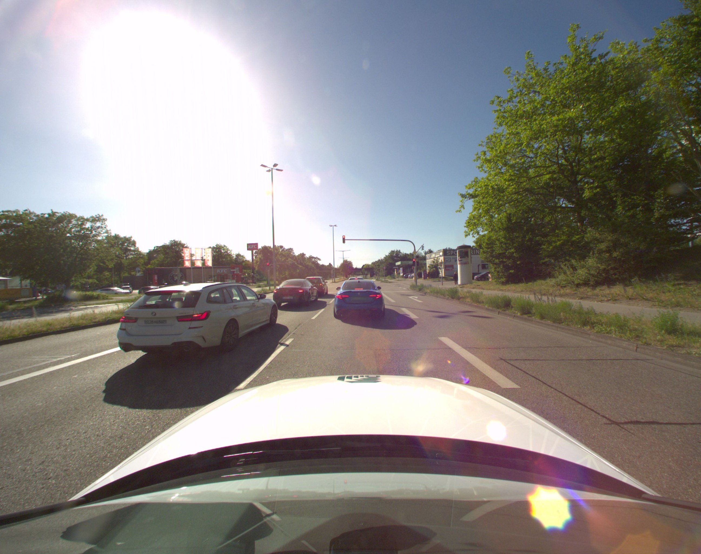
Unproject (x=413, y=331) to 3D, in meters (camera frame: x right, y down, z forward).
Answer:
(1.60, 1.53, 7.30)

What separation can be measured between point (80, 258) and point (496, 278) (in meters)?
36.4

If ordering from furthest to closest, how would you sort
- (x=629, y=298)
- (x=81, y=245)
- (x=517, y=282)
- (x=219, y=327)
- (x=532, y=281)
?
(x=81, y=245) > (x=517, y=282) > (x=532, y=281) > (x=629, y=298) > (x=219, y=327)

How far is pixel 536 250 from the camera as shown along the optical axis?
17537mm

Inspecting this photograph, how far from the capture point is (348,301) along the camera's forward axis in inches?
361

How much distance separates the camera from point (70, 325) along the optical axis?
27.7ft

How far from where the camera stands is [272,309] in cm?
835

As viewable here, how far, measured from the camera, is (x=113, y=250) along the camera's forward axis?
26.2m

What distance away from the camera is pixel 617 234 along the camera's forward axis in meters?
12.2

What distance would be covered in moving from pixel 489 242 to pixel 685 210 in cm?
1025

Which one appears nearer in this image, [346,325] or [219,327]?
[219,327]

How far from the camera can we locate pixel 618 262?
1172cm

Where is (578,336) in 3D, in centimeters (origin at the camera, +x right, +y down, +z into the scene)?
(548, 148, 643)

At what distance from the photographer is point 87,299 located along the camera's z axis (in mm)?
25729

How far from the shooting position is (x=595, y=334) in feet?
19.9

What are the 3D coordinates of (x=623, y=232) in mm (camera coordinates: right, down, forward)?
(12477, -1969, 12215)

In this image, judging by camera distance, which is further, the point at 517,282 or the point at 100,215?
the point at 100,215

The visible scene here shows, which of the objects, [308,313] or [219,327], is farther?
[308,313]

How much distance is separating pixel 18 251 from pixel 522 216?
38.2m

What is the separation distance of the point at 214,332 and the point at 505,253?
19603 millimetres

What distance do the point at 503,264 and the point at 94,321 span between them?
22499 mm

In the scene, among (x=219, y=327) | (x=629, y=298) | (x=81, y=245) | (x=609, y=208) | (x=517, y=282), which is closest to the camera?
(x=219, y=327)

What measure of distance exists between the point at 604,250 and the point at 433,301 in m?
8.13
